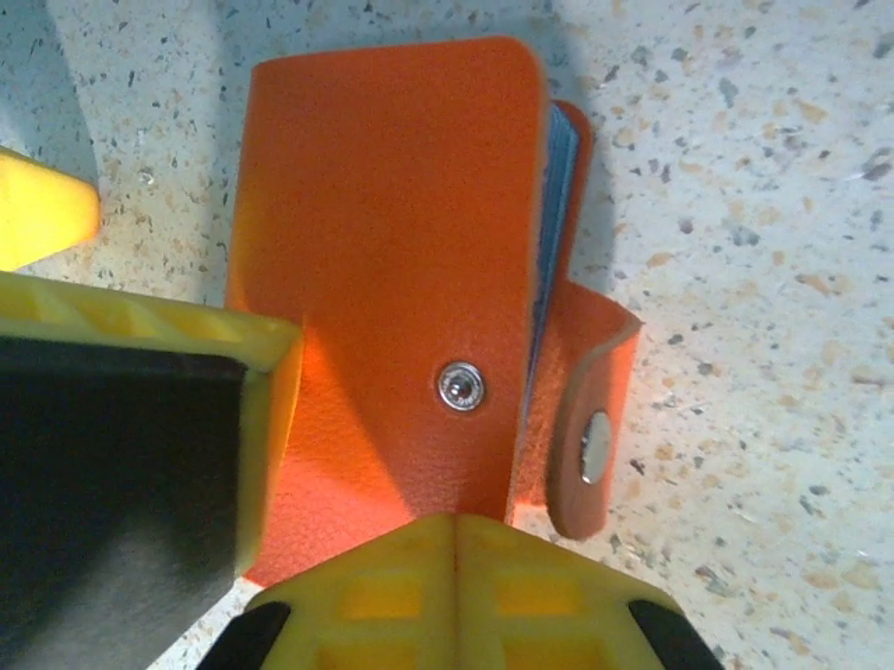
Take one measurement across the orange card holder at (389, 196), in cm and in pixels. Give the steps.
Actual span ≈ 7.5 cm
Edges: (411, 47), (449, 511)
Span in pixels = √((449 - 411)² + (511 - 47)²) = 466 px
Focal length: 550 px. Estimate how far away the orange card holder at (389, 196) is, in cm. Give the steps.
Depth = focal length × actual span / span in pixels = 550 × 7.5 / 466 = 8.9 cm
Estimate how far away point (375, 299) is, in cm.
9.2
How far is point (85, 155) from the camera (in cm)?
15.5
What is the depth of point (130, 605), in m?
0.06
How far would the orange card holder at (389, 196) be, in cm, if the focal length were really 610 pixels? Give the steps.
Depth = focal length × actual span / span in pixels = 610 × 7.5 / 466 = 9.8 cm
